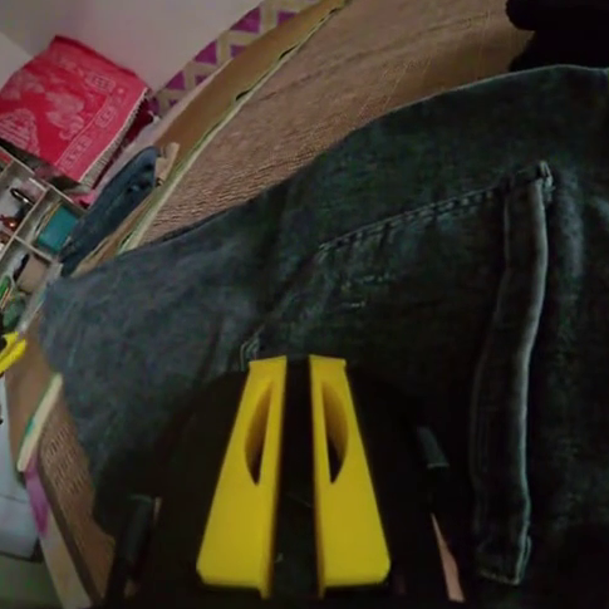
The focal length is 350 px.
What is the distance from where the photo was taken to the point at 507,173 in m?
0.17

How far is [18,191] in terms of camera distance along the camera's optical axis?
202.5cm

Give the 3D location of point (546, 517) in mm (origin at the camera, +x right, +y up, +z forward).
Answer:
(83, -68, 88)

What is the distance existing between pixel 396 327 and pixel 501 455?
0.09 metres

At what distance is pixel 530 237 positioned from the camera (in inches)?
5.36

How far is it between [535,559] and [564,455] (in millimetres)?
40

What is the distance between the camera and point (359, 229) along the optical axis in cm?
22.5

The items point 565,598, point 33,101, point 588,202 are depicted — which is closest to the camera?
point 565,598

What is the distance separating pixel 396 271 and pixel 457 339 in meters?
0.06

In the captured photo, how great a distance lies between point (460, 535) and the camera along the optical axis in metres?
0.11

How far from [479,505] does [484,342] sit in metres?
0.07

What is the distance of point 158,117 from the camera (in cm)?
232.1

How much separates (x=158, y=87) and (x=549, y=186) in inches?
105.77

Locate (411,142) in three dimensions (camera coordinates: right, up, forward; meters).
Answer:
(0.068, 0.106, 0.214)

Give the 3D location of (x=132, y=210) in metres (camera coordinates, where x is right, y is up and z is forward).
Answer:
(-0.353, 0.203, 0.682)

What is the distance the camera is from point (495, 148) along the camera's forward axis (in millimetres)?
176

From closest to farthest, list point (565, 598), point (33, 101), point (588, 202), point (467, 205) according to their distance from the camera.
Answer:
1. point (565, 598)
2. point (588, 202)
3. point (467, 205)
4. point (33, 101)

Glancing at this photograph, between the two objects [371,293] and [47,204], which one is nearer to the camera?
[371,293]

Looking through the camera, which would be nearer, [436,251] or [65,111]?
[436,251]

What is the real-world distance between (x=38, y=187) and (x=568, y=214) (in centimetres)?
294.0

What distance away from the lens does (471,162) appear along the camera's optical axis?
0.607 feet

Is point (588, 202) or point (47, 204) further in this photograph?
point (47, 204)

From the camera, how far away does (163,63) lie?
1917 millimetres
